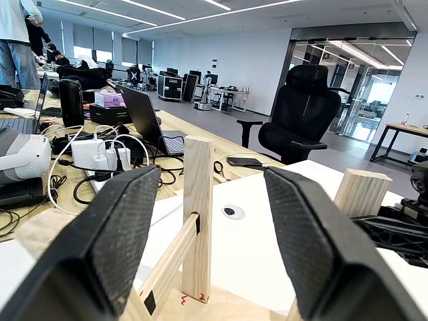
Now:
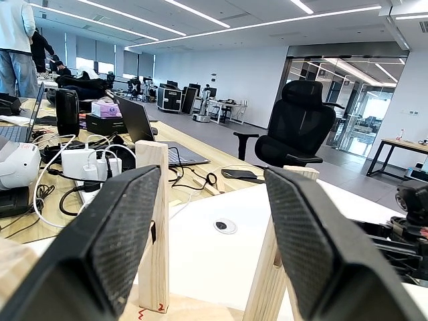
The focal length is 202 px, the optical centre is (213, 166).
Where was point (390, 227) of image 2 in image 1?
[400, 210]
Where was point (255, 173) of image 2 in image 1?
[259, 160]
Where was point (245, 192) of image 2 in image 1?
[250, 179]
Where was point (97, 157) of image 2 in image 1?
[106, 147]
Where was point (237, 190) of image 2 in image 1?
[243, 178]
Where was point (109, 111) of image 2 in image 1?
[112, 101]
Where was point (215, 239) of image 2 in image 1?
[225, 225]
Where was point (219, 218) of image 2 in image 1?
[227, 204]
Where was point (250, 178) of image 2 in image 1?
[255, 165]
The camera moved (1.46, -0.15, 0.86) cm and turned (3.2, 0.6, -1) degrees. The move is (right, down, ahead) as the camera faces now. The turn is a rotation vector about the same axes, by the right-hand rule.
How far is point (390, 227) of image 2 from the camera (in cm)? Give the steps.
Same point in image 1: (400, 210)
Lens distortion: small
Without the rotation = (400, 210) rotated by (-3.2, -0.6, 1) degrees = (398, 225)
Parallax in x = 398 − 390 = 8 px, too small to triangulate
Depth ≈ 23.9 cm
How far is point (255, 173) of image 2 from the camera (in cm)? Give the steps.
Same point in image 1: (259, 160)
Lens distortion: small
Without the rotation = (259, 160) rotated by (-3.2, -0.6, 1) degrees = (257, 172)
Parallax in x = 257 − 255 = 2 px, too small to triangulate
Depth ≈ 91.2 cm
